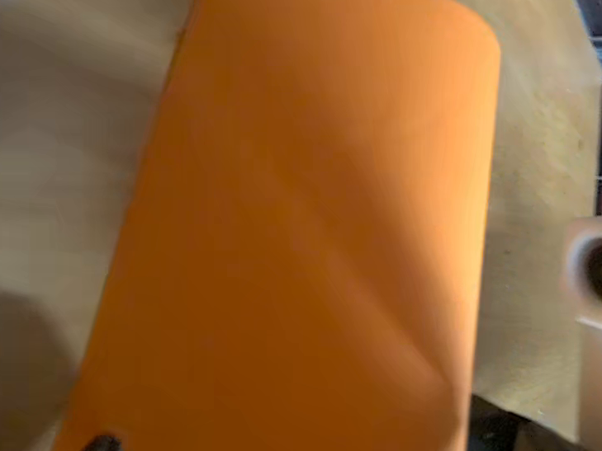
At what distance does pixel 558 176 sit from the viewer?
1.513 ft

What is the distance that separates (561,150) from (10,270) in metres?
0.459

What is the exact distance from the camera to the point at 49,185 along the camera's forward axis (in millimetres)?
103

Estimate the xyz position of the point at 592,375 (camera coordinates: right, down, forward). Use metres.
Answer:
(0.094, 0.044, 0.185)

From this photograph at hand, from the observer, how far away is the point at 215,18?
4.68 inches

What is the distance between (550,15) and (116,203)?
39.6cm

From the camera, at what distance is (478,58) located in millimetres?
119

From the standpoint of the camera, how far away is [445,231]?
0.365 feet

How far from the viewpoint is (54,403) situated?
11.1 centimetres

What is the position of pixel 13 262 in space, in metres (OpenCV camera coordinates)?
(-0.050, 0.005, 0.100)

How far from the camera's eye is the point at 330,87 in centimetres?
10.8

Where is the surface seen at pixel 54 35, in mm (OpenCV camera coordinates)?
(-45, -33, 100)

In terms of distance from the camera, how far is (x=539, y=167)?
0.407 metres

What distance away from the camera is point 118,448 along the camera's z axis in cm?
9.2

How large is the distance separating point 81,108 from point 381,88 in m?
0.059

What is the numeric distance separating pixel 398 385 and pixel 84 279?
6.2cm
